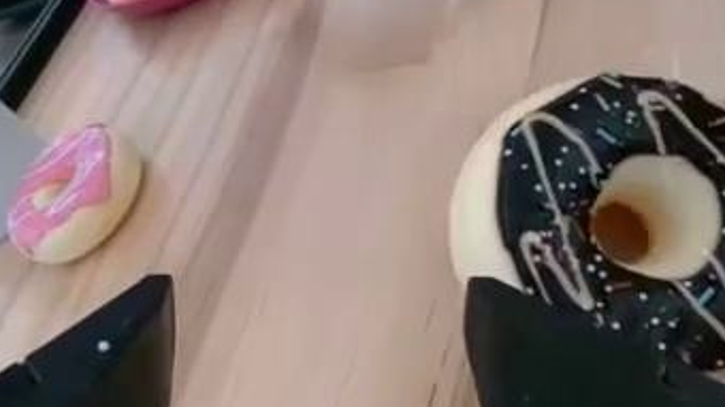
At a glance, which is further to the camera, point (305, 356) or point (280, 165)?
point (280, 165)

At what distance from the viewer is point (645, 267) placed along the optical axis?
0.175 m

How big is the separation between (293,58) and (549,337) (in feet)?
0.994

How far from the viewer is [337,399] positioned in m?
0.238

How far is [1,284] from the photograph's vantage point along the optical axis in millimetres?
370

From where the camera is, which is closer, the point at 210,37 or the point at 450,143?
the point at 450,143

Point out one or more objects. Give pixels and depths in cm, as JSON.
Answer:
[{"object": "loose pink donut", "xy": [79, 192], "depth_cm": 33.1}, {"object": "chocolate donut", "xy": [638, 226], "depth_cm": 18.2}]

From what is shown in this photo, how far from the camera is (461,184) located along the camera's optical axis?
18.5 centimetres

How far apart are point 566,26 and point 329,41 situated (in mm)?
121

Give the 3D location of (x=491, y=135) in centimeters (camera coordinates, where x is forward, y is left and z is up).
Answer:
(18.4, -3.2, 1.8)

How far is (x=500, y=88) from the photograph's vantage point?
0.289m

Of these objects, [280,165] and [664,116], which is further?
[280,165]

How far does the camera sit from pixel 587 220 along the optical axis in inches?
6.80

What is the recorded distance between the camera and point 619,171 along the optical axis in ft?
0.580

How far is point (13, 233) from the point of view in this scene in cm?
34.4

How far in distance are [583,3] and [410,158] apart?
0.313 ft

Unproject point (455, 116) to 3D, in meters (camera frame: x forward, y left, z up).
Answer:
(0.290, -0.037, 0.036)

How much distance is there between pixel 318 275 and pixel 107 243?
0.137 m
